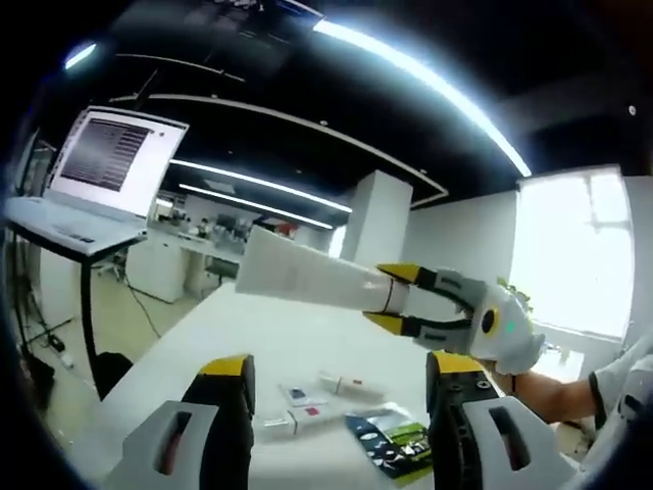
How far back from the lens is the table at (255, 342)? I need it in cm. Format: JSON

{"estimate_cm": 44}

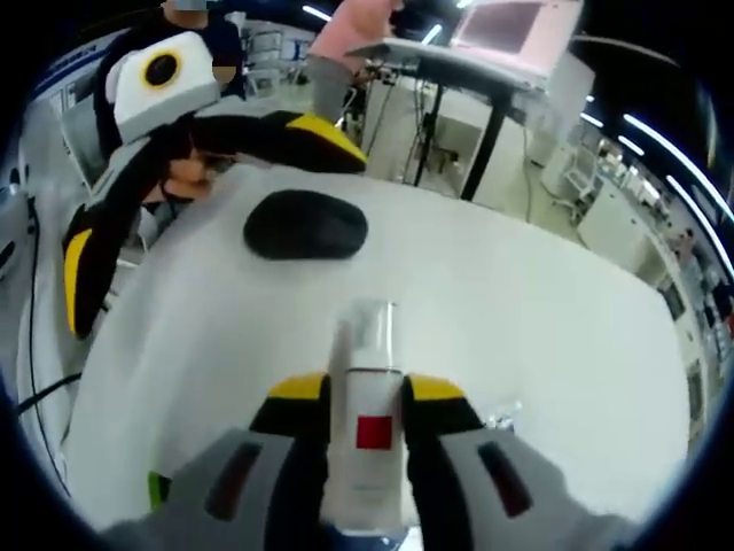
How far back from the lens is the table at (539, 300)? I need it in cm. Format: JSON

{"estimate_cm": 19}

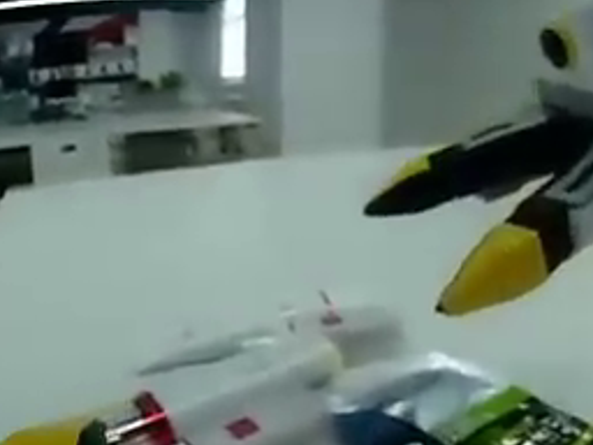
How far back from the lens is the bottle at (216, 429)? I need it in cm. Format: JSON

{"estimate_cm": 24}

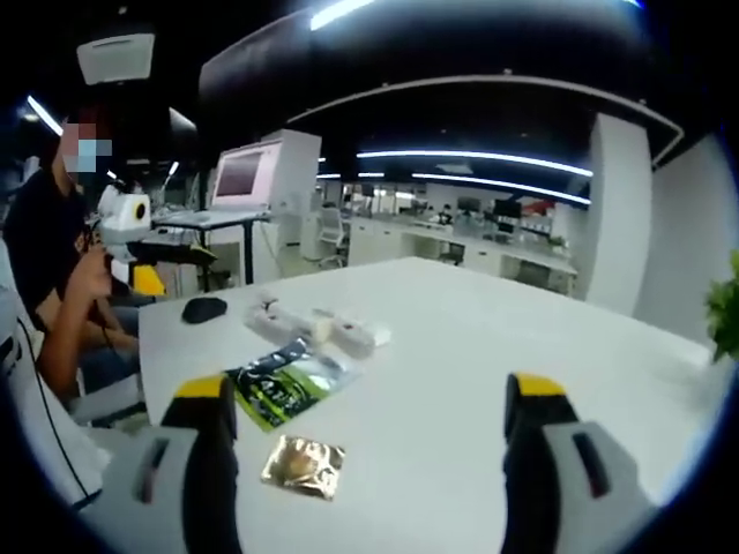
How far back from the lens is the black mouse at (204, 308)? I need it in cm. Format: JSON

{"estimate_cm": 38}

